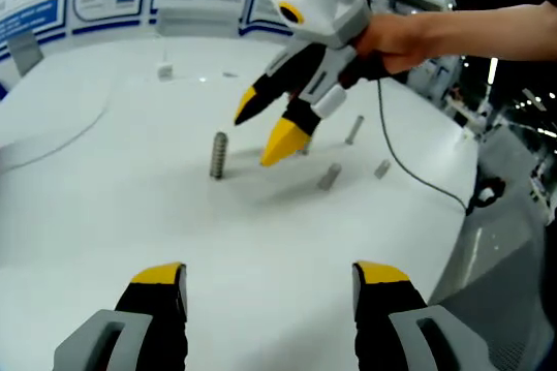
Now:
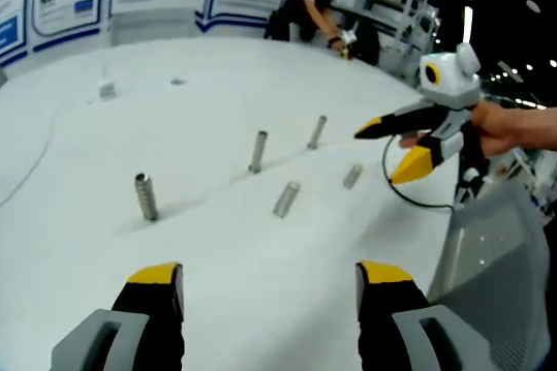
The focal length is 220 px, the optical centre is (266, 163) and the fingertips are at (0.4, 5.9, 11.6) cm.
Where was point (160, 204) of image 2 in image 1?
[223, 166]
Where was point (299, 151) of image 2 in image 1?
[339, 143]
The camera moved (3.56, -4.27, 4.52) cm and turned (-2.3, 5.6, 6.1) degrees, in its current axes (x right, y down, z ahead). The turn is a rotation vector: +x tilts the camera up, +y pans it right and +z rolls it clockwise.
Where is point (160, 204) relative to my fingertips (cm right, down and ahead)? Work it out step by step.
In image 1: (223, 166)
Lens distortion: too large to triangulate
Depth: about 21.2 cm
Right of the camera: about -11.2 cm
Down from the camera: about 4.4 cm
Offset = (right, down, depth) - fingertips = (-11.2, 4.4, 21.2) - (0.4, 5.9, 11.6) = (-11.6, -1.5, 9.6) cm
Would closing now pinch that exact spot? no
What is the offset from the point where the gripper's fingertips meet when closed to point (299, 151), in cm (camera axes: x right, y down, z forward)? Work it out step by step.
In image 1: (339, 143)
Lens distortion: small
With the camera's turn undone = (339, 143) rotated by (2.3, -5.6, -6.1) degrees = (313, 128)
Shift in y = 128 - 151 = -23 px
Pixels from centre = 128 - 163 = -35 px
Depth = (focal length * move down - pixels from centre * move ahead) / shift = (220 * (-4.27) - (-35) * 4.52) / (-23) = (-939.4 - (-158.2)) / (-23) = -781.2 / (-23) = 34.0 cm
Right of the camera = (x - centre x) * depth / focal length = (299 - 266) * 34.0 / 220 = 5.1 cm
Down from the camera = (y - centre y) * depth / focal length = (151 - 163) * 34.0 / 220 = -1.9 cm
Offset = (right, down, depth) - fingertips = (5.1, -1.9, 34.0) - (0.4, 5.9, 11.6) = (4.7, -7.8, 22.4) cm
Would closing now pinch that exact spot? no
